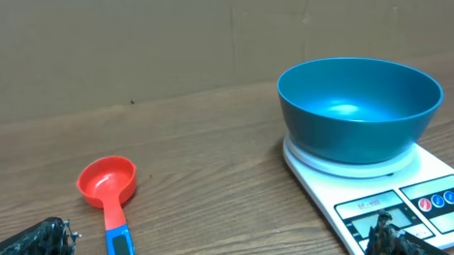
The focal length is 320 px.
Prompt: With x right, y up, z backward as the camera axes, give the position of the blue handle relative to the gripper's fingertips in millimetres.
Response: [-91, -78, -189]

